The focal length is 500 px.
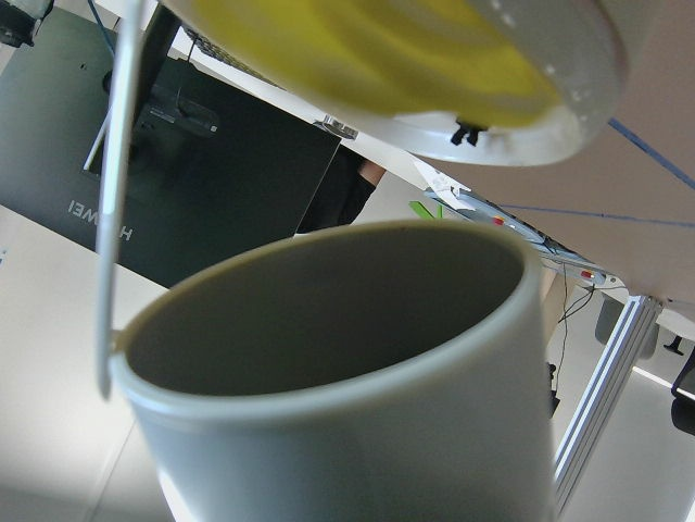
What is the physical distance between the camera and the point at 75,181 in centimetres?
75.8

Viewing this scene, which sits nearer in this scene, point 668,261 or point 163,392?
point 163,392

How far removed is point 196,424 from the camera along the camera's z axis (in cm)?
7.9

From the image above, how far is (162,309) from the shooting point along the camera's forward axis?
12.6 centimetres

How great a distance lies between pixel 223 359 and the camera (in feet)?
0.442

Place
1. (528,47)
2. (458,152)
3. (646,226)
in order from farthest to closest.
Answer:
1. (646,226)
2. (458,152)
3. (528,47)

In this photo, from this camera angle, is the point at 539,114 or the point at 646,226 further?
the point at 646,226

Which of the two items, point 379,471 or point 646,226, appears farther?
point 646,226

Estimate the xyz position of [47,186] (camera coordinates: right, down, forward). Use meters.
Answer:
(-0.457, -0.110, 0.759)

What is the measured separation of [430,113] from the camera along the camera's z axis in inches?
7.52

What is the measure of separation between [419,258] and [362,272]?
0.055ft

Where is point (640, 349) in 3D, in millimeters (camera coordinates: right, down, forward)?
(566, 175, 974)

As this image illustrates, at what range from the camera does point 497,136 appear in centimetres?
16.5

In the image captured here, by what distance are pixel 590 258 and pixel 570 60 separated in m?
0.918

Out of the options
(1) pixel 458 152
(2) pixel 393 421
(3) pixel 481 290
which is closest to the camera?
(2) pixel 393 421

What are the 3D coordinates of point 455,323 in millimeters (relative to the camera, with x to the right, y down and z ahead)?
(30, 18, 140)

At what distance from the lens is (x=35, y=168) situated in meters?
0.759

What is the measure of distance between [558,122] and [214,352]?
11.2 cm

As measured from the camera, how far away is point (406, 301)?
142mm

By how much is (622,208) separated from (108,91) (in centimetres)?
73.7

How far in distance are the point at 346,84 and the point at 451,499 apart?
16.7 cm

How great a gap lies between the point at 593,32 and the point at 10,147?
874 millimetres

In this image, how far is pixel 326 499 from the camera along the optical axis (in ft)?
0.246
